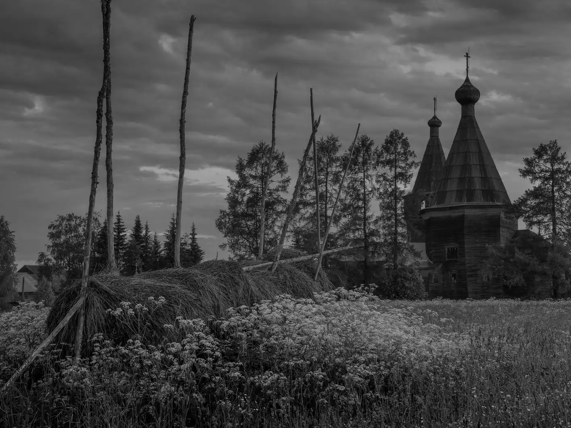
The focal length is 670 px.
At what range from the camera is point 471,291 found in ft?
144

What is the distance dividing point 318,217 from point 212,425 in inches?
407

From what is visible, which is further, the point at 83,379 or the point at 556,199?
the point at 556,199

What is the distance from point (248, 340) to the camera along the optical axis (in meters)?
8.62

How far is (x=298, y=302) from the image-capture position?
11.8 metres

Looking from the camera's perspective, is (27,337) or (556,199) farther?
(556,199)

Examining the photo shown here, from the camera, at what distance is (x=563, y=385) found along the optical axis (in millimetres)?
7119

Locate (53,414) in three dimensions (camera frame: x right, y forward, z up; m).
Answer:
(-2.63, 7.58, -2.28)

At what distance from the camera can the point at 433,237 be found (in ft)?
151

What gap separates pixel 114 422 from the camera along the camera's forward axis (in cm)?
657

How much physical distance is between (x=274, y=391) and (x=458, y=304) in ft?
74.2

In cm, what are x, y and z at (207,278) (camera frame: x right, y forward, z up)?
(-120, 1020, -99)

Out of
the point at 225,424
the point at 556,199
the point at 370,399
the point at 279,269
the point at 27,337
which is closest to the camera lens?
the point at 225,424

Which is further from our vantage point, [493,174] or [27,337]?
[493,174]

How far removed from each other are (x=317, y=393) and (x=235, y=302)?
3292mm

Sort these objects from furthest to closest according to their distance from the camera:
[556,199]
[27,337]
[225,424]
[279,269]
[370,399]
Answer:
[556,199], [279,269], [27,337], [370,399], [225,424]

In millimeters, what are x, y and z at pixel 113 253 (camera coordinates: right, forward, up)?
(-2684, 10428, -625)

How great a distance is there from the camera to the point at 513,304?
27307 millimetres

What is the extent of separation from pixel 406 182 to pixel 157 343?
34098 mm

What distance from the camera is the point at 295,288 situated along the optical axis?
1361 centimetres

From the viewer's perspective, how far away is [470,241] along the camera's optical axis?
4415cm

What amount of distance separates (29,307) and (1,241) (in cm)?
3652

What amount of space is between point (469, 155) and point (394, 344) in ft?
126
